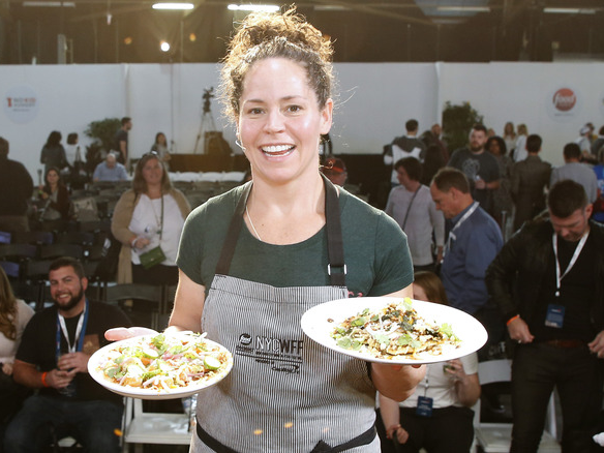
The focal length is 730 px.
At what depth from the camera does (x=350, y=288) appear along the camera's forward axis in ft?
4.81

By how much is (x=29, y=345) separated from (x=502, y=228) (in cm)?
651

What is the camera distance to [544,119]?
1395cm

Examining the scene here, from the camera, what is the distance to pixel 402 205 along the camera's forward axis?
594cm

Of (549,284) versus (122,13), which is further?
(122,13)

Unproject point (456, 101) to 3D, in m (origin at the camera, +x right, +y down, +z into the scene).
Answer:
(2.96, -2.39, 13.97)

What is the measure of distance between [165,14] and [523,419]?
1199 cm

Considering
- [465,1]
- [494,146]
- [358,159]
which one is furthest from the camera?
[465,1]

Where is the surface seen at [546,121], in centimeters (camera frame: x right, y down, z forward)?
(469, -201, 1395)

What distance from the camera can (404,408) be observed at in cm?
349

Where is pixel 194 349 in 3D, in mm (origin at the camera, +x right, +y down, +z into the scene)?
(-214, 245, 1465)

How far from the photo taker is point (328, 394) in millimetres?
1444

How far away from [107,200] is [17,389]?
5.14m

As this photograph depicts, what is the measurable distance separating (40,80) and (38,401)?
441 inches

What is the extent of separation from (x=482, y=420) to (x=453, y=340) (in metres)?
3.27

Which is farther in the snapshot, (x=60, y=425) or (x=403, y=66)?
(x=403, y=66)

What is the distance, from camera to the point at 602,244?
3.50 m

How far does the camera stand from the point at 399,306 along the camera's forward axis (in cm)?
146

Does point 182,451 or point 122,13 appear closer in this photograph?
point 182,451

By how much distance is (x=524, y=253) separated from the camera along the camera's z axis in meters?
3.63

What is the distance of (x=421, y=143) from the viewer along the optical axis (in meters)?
9.26

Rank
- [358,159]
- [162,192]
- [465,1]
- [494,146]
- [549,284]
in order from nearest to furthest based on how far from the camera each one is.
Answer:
[549,284] → [162,192] → [494,146] → [358,159] → [465,1]

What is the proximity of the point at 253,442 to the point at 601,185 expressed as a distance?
24.8ft
